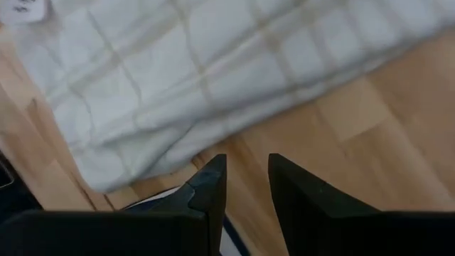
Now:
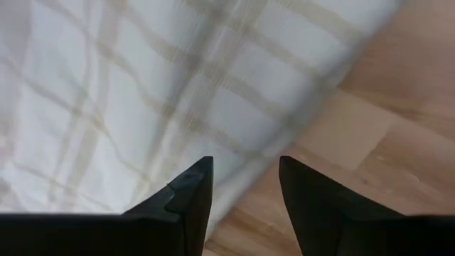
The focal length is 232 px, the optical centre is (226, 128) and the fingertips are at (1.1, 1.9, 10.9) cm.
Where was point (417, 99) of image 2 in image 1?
[413, 107]
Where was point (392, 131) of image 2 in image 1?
[381, 124]
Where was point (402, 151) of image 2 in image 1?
[380, 142]
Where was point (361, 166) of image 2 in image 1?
[347, 141]
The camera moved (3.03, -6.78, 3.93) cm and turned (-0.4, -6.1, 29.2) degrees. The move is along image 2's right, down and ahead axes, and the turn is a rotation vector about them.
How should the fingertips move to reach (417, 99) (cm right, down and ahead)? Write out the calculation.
Same point in image 1: (413, 107)
Lens distortion: small
Without the rotation = (413, 107) rotated by (0.4, 6.1, -29.2) degrees = (418, 0)
Parallax in y = 0 - 99 = -99 px
Pixels from centre = 0 - 128 = -128 px
Depth = (focal length * move down - pixels from centre * move ahead) / parallax = (232 * (-6.78) - (-128) * 3.93) / (-99) = (-1572.96 - (-503.04)) / (-99) = -1069.92 / (-99) = 10.8 cm
Right of the camera = (x - centre x) * depth / focal length = (417 - 226) * 10.8 / 232 = 8.9 cm
Down from the camera = (y - centre y) * depth / focal length = (99 - 128) * 10.8 / 232 = -1.4 cm
From the fingertips = (right, down, depth) - fingertips = (8.9, -1.4, 10.8) - (1.1, 1.9, 10.9) = (7.8, -3.3, -0.1) cm
Would the fingertips close on that exact spot? no
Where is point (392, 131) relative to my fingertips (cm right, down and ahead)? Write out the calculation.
Same point in image 1: (381, 124)
Lens distortion: small
Without the rotation = (381, 124) rotated by (0.4, 6.1, -29.2) degrees = (394, 34)
Parallax in y = 34 - 131 = -97 px
Pixels from centre = 34 - 128 = -94 px
Depth = (focal length * move down - pixels from centre * move ahead) / parallax = (232 * (-6.78) - (-94) * 3.93) / (-97) = (-1572.96 - (-369.42)) / (-97) = -1203.54 / (-97) = 12.4 cm
Right of the camera = (x - centre x) * depth / focal length = (392 - 226) * 12.4 / 232 = 8.9 cm
Down from the camera = (y - centre y) * depth / focal length = (131 - 128) * 12.4 / 232 = 0.2 cm
From the fingertips = (right, down, depth) - fingertips = (8.9, 0.2, 12.4) - (1.1, 1.9, 10.9) = (7.8, -1.7, 1.5) cm
Would the fingertips close on that exact spot? no
